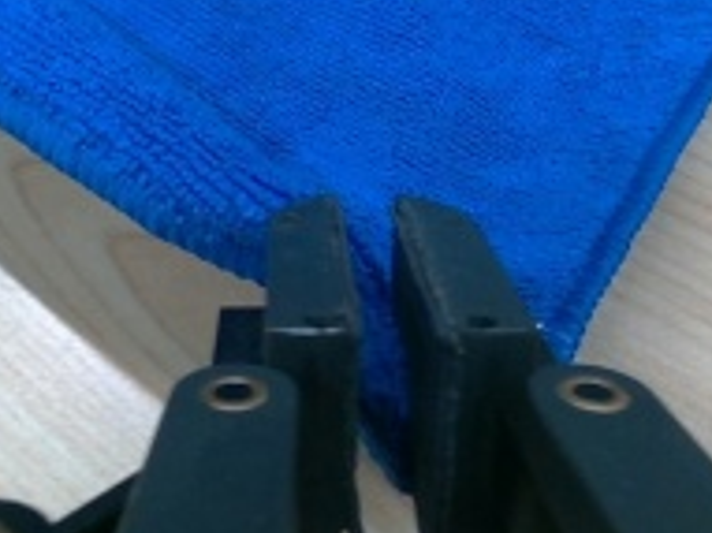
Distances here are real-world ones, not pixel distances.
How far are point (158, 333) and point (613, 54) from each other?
0.376 feet

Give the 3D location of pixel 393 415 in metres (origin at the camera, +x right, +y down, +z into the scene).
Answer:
(0.004, 0.017, 0.097)

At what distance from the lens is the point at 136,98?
137 millimetres

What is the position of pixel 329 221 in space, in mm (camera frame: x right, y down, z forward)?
(-3, -5, 98)

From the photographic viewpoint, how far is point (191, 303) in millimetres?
152

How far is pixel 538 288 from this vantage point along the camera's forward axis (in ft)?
0.482

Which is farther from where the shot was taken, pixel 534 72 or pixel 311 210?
pixel 534 72

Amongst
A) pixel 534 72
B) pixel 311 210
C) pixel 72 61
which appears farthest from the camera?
pixel 534 72

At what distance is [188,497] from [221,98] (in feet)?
0.408

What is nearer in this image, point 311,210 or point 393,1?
point 311,210

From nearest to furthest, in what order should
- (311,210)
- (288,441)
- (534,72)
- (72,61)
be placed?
(288,441), (311,210), (72,61), (534,72)

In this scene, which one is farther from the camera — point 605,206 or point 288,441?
point 605,206

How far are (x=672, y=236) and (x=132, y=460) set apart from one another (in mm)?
112

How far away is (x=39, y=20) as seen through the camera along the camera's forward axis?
0.152m

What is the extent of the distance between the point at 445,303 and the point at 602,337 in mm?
78

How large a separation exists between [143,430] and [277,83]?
0.077 meters

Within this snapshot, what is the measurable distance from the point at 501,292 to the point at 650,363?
0.080 metres

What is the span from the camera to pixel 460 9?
0.183 m

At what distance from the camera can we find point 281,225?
3.81 inches

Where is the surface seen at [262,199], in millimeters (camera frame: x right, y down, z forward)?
(-15, -11, 127)

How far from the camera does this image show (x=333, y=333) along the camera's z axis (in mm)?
77

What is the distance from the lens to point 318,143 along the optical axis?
6.47 inches

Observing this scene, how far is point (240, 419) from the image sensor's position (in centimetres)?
6.7
